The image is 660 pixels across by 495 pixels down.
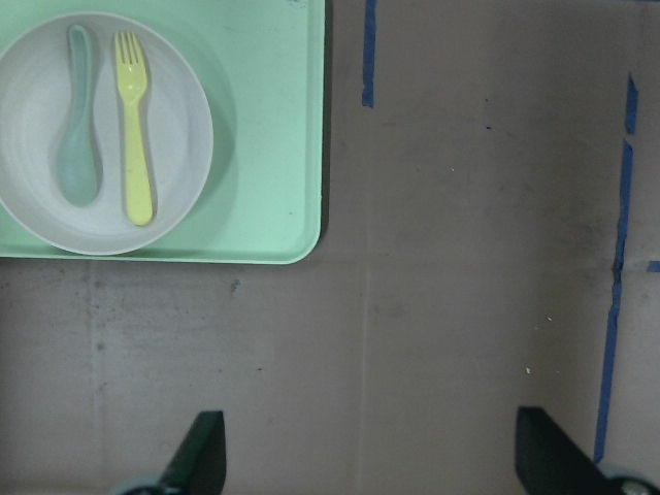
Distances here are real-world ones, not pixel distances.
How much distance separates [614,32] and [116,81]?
44.2cm

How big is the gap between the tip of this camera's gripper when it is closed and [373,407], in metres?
0.311

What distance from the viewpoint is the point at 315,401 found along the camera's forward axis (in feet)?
1.485

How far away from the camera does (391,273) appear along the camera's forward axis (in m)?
0.440

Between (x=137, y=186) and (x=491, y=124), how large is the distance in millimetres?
319

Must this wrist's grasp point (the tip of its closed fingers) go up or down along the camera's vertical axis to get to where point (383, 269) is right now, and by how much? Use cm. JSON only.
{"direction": "up", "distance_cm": 3.7}

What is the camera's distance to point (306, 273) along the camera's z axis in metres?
0.439

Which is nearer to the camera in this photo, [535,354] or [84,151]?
[84,151]

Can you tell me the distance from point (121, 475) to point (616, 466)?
48.2 centimetres

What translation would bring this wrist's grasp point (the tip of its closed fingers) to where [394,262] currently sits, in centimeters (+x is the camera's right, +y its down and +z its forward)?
(4.3, -4.3, 28.0)

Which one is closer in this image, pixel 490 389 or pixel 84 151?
pixel 84 151

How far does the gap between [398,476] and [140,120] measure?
410 mm

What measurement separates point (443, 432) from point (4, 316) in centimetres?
42.7

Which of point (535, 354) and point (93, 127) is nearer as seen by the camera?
point (93, 127)

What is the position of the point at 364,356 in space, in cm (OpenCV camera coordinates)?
(2.7, 10.5, 44.8)

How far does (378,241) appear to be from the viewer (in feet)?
1.433

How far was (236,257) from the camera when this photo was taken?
43.6 cm

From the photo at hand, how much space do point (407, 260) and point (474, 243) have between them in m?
0.063

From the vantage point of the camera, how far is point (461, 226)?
43.6 centimetres

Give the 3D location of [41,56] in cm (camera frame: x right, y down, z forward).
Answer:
(-25.3, -16.1, 40.6)

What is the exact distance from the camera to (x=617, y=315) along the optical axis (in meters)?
0.448

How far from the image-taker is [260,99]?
42.1 cm

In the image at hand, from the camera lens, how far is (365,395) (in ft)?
1.485

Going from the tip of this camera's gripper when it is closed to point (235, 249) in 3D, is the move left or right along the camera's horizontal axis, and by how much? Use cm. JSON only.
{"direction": "left", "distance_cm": 10.3}

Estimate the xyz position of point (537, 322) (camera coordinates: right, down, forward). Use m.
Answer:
(0.189, 0.073, 0.447)
